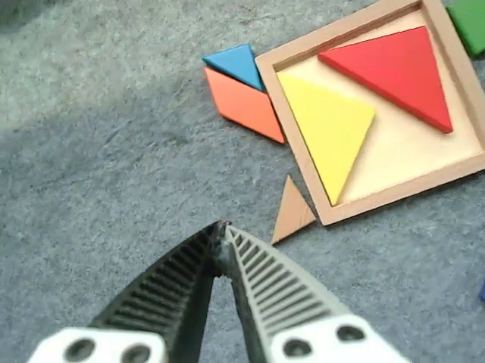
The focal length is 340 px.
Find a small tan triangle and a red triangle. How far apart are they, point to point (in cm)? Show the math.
Small tan triangle: at (295, 215), depth ~ 22.0 cm
Red triangle: at (395, 64), depth ~ 21.2 cm
Difference in the image plane ~ 11.1 cm
Depth difference = 22.0 - 21.2 = 0.8 cm
Straight-line distance = sqrt(difference in the image plane**2 + depth difference**2) = sqrt(11.1**2 + 0.8**2) = 11.1 cm
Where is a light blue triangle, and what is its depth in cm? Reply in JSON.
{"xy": [235, 62], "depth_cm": 22.7}
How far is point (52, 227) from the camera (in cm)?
25.4
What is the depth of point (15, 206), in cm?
25.9
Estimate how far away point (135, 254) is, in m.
0.244
